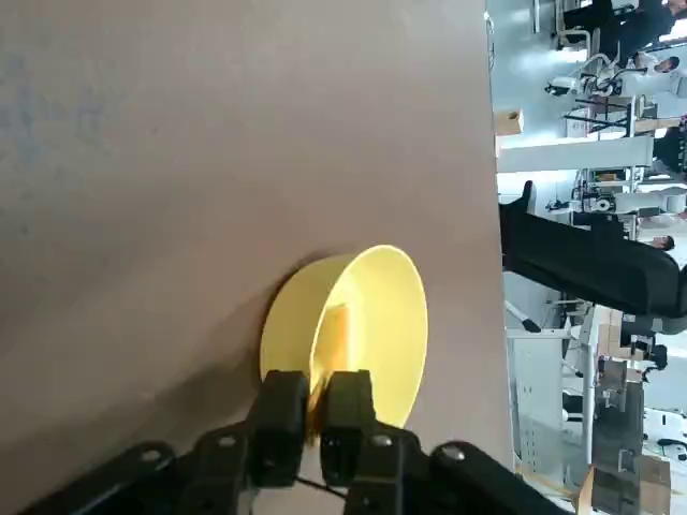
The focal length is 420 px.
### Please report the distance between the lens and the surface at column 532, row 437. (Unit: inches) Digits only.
99.3

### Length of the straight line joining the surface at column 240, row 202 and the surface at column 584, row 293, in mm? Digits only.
850

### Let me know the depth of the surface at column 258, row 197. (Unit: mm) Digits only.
206

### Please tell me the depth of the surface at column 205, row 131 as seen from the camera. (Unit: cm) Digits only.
18.0

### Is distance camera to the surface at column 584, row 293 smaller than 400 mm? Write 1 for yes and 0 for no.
0

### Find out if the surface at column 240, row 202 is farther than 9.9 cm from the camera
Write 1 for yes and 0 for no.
1

